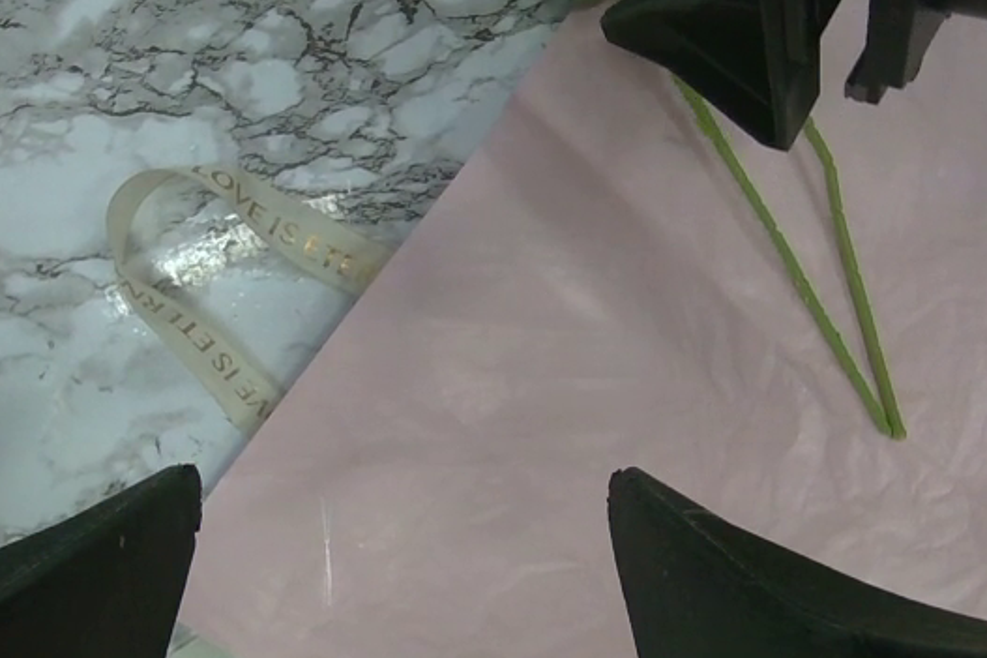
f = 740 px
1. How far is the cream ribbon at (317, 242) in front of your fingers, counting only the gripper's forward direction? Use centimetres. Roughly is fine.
16 centimetres
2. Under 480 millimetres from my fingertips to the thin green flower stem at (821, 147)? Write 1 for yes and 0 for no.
1
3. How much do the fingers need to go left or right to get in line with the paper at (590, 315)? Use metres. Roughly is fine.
Right 0.08 metres
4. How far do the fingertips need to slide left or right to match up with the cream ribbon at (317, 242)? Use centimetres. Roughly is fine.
Left 4 centimetres
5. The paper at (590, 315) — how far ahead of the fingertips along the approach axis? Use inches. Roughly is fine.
6 inches
